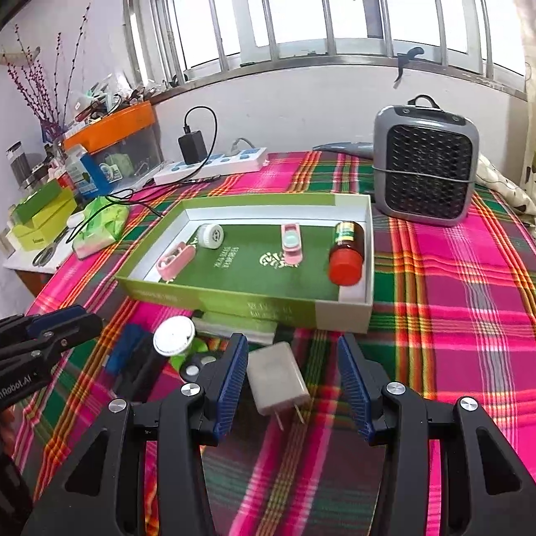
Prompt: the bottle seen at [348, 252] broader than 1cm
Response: yes

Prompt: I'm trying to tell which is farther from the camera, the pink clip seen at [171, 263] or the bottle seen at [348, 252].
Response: pink clip

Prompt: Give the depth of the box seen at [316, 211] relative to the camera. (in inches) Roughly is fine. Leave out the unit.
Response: 11

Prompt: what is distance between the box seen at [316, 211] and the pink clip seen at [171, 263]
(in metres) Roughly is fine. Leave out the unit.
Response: 0.17

